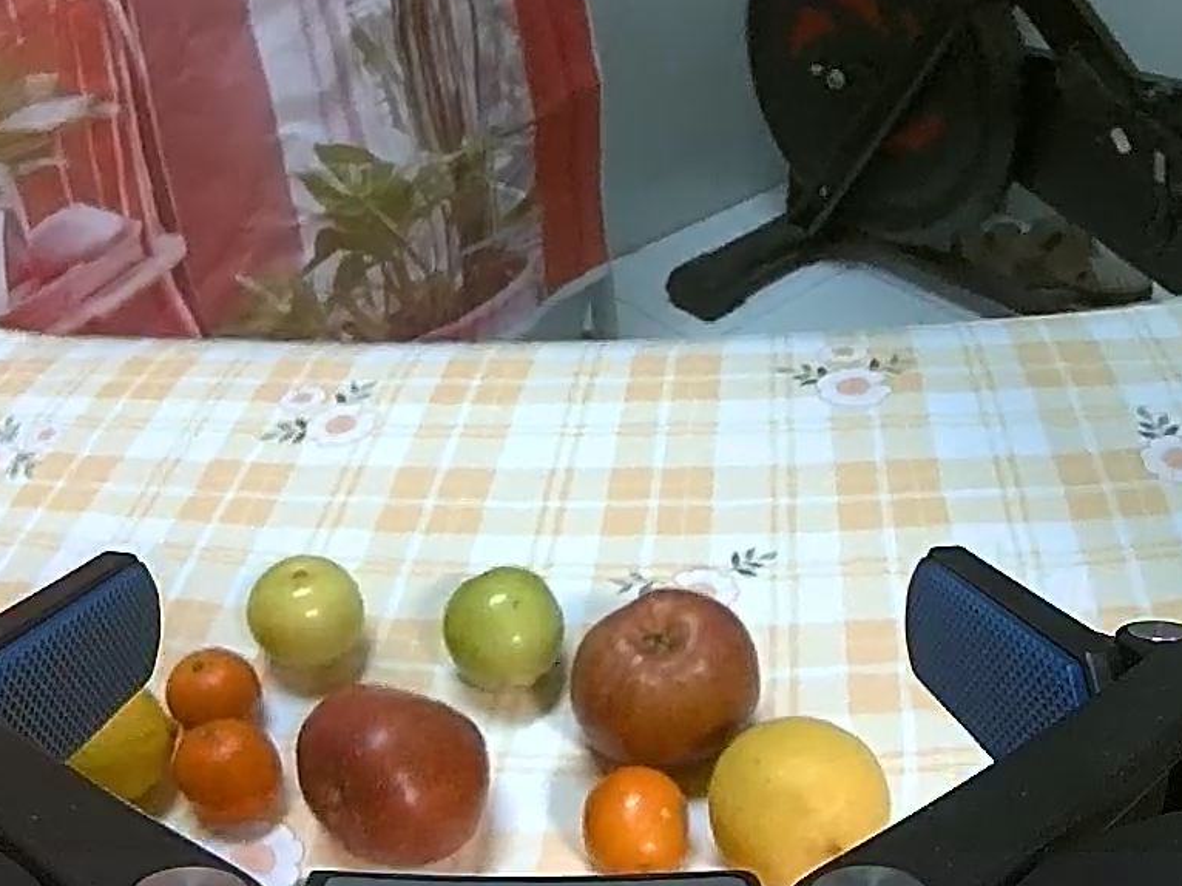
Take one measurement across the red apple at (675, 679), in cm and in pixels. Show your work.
Actual size ≈ 6.4 cm
Opposite edges: (571, 679), (758, 679)
Size in pixels = 758 − 571 = 187 px
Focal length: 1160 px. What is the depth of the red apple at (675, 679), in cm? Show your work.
Depth = focal length × actual size ÷ size in pixels = 1160 × 6.4 ÷ 187 = 39.7 cm
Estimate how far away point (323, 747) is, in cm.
35.3
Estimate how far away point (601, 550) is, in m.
0.50
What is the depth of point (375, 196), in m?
1.07
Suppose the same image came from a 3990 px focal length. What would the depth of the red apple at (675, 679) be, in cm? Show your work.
Depth = focal length × actual size ÷ size in pixels = 3990 × 6.4 ÷ 187 = 136.6 cm
